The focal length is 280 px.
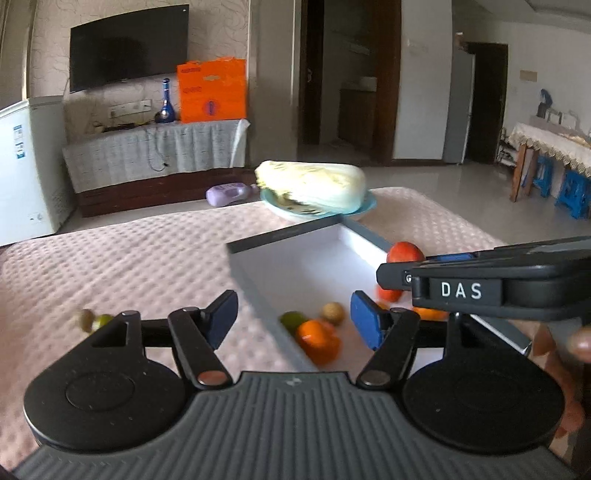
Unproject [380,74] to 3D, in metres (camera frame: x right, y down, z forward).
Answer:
(0.850, -1.565, 2.321)

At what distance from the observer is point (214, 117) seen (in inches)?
59.95

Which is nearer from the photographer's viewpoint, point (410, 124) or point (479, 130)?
point (410, 124)

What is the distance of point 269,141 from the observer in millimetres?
2082

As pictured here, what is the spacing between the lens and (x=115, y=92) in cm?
149.8

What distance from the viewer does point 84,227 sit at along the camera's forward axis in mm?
1348

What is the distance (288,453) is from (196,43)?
218.6 centimetres

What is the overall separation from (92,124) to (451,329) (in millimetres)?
2282

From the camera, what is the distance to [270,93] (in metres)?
1.905

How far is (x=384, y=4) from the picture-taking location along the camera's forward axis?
1.912m

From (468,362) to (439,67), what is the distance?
10.372 feet

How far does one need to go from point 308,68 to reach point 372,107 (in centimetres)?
96.6

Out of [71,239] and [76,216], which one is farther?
[76,216]

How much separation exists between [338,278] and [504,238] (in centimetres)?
184.0

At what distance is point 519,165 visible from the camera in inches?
71.82

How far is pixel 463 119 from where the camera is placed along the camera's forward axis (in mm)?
2692

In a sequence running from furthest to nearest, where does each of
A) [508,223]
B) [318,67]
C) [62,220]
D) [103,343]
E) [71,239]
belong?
1. [318,67]
2. [508,223]
3. [62,220]
4. [71,239]
5. [103,343]

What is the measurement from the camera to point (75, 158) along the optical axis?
1.270 metres

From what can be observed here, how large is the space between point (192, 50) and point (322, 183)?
1.846 m

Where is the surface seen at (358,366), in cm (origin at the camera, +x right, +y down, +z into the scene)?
(5.5, 11.7, 21.4)

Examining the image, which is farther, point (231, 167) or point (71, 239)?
point (231, 167)

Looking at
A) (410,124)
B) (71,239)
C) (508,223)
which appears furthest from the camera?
(410,124)

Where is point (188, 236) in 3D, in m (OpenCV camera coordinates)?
(-0.166, 0.007, 0.409)
